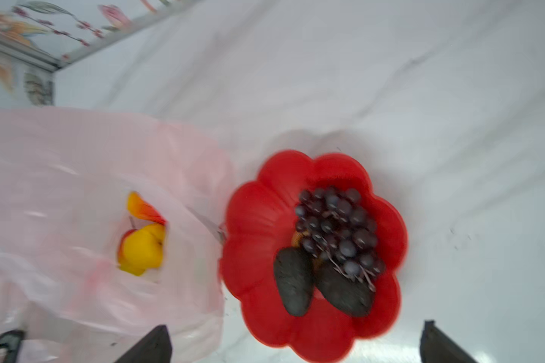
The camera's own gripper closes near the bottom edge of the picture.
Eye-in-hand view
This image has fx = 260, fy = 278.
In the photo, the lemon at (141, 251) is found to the left of the gripper.
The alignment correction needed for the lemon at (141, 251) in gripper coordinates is 25.1 cm left and 16.9 cm down.
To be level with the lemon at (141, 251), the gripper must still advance 26.9 cm.
